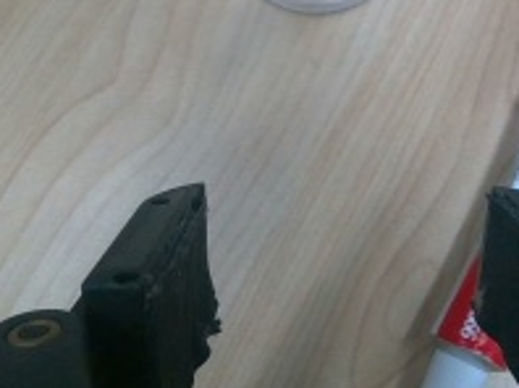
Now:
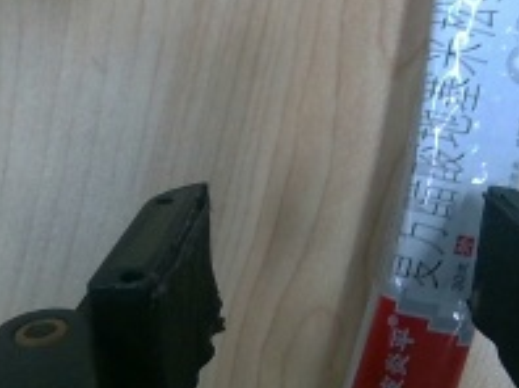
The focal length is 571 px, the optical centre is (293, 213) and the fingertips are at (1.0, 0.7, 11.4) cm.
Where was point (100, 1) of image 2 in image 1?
[327, 27]
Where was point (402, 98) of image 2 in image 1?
[517, 125]
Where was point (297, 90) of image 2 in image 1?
[445, 105]
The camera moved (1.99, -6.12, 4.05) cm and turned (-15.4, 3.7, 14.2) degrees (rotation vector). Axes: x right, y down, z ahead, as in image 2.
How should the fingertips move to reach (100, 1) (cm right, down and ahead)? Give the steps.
Match in image 1: (327, 27)
Lens distortion: small
Corrected for the turn = (327, 27) rotated by (15.4, -3.7, -14.2) degrees = (218, -161)
Disparity in y = -161 − 1 = -162 px
Pixels from centre = -161 − 213 = -374 px
Depth = (focal length × move down − pixels from centre × move ahead) ÷ disparity = (571 × (-6.12) − (-374) × 4.05) ÷ (-162) = (-3494.52 − (-1514.7)) ÷ (-162) = -1979.82 ÷ (-162) = 12.2 cm
Right of the camera = (x − centre x) × depth ÷ focal length = (100 − 293) × 12.2 ÷ 571 = -4.1 cm
Down from the camera = (y − centre y) × depth ÷ focal length = (1 − 213) × 12.2 ÷ 571 = -4.5 cm
Offset = (right, down, depth) − fingertips = (-4.1, -4.5, 12.2) − (1.0, 0.7, 11.4) = (-5.1, -5.2, 0.8) cm
Would closing now pinch that exact spot? no
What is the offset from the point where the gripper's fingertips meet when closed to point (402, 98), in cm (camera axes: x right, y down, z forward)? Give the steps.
Match in image 1: (517, 125)
Lens distortion: small
Corrected for the turn = (517, 125) rotated by (15.4, -3.7, -14.2) degrees = (445, -91)
Disparity in y = -91 − 98 = -189 px
Pixels from centre = -91 − 213 = -304 px
Depth = (focal length × move down − pixels from centre × move ahead) ÷ disparity = (571 × (-6.12) − (-304) × 4.05) ÷ (-189) = (-3494.52 − (-1231.2)) ÷ (-189) = -2263.32 ÷ (-189) = 12.0 cm
Right of the camera = (x − centre x) × depth ÷ focal length = (402 − 293) × 12.0 ÷ 571 = 2.3 cm
Down from the camera = (y − centre y) × depth ÷ focal length = (98 − 213) × 12.0 ÷ 571 = -2.4 cm
Offset = (right, down, depth) − fingertips = (2.3, -2.4, 12.0) − (1.0, 0.7, 11.4) = (1.3, -3.1, 0.6) cm
Would closing now pinch that exact spot? no
